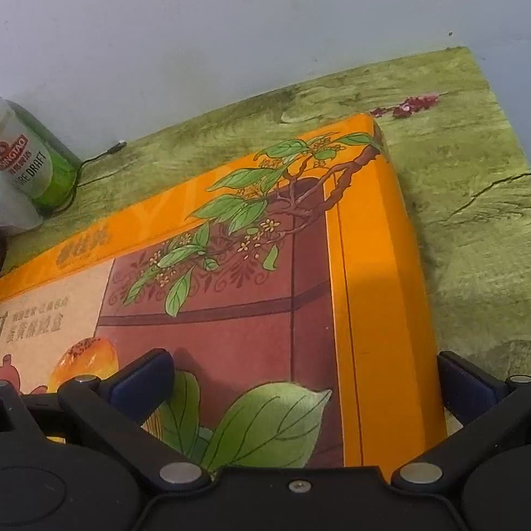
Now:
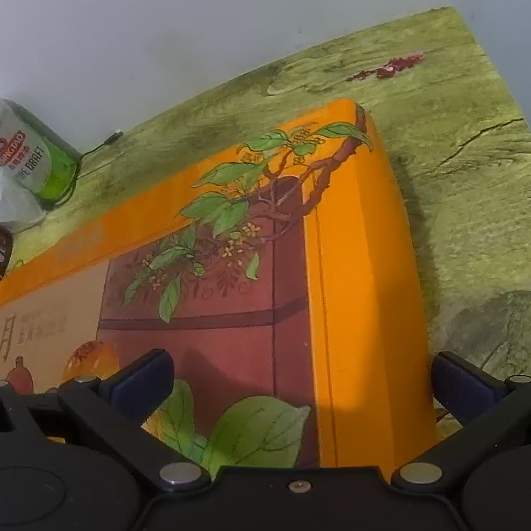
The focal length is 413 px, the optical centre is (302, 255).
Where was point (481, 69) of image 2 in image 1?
[492, 118]
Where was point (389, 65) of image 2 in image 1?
[406, 105]
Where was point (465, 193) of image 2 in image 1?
[474, 243]
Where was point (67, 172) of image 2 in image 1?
[67, 179]
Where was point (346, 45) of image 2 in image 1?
[361, 77]
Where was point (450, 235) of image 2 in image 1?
[459, 284]
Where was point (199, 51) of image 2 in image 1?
[213, 70]
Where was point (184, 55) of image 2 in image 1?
[197, 73]
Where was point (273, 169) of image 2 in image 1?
moved
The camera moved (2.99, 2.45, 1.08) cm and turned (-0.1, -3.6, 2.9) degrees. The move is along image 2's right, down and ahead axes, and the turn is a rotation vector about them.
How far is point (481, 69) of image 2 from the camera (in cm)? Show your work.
Same point in image 1: (492, 118)
Lens distortion: too large to triangulate
Depth ~ 28.1 cm
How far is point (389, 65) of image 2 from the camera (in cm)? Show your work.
Same point in image 1: (406, 105)
Lens distortion: too large to triangulate
Depth ~ 32.1 cm
